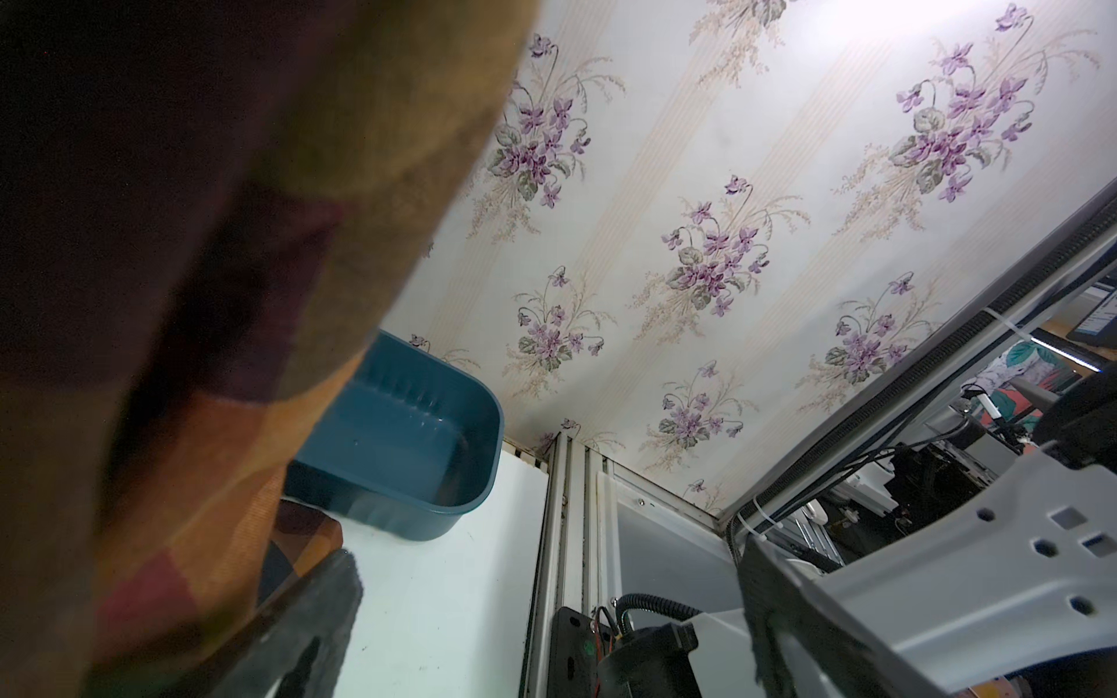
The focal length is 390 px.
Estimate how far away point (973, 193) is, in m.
0.383
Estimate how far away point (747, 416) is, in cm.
51.8
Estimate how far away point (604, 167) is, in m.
0.405
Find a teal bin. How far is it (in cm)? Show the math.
Location: (397, 459)
Opposite edges: (367, 522), (448, 365)
Apparent size = sqrt((448 - 367)**2 + (522 - 365)**2) = 177 px
Real size ~ 16.3 cm
Distance = focal length * real size / apparent size = 390 * 16.3 / 177 = 35.9 cm
